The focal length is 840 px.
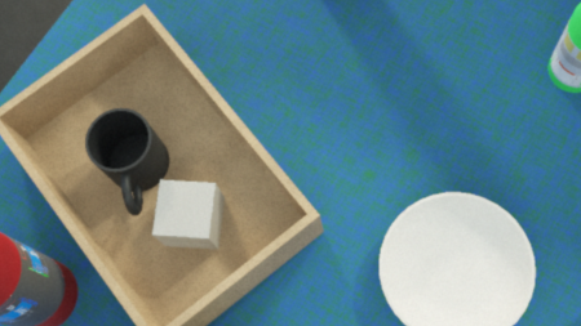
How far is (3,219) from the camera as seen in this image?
3.011ft

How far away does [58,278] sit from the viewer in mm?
834

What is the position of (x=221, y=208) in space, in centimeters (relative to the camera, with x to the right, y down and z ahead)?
(-7.3, 4.8, 88.4)

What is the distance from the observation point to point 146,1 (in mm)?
981

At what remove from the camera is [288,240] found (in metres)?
0.81

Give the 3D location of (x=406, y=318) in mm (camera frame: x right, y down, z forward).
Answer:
(114, 153, 820)

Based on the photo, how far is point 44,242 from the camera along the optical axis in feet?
2.97

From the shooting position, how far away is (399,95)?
0.92 m

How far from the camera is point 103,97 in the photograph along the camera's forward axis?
946 millimetres

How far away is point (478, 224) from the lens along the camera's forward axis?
33.79 inches

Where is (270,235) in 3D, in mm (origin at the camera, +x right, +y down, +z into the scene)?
(-21, 76, 882)

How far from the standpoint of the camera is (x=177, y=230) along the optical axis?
2.737 ft
